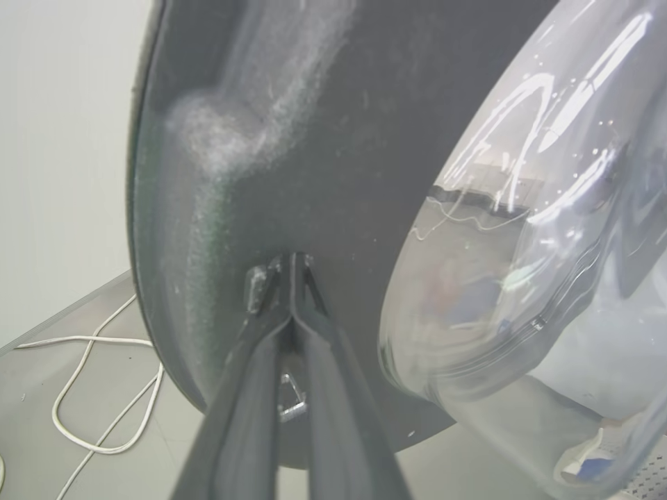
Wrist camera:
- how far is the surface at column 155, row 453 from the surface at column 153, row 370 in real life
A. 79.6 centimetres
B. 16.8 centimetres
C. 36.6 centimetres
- B. 16.8 centimetres
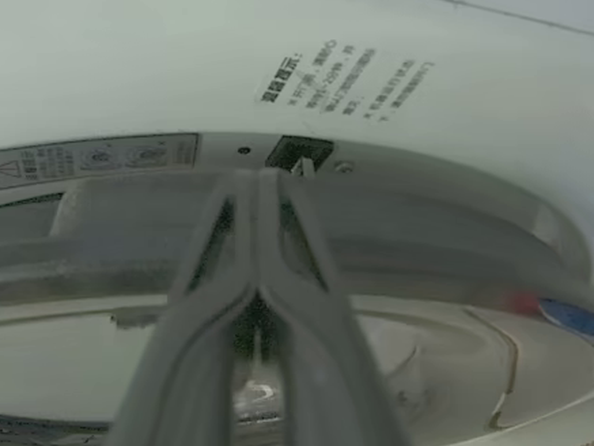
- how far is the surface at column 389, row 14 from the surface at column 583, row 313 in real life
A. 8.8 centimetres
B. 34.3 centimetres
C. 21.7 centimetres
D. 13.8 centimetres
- D. 13.8 centimetres
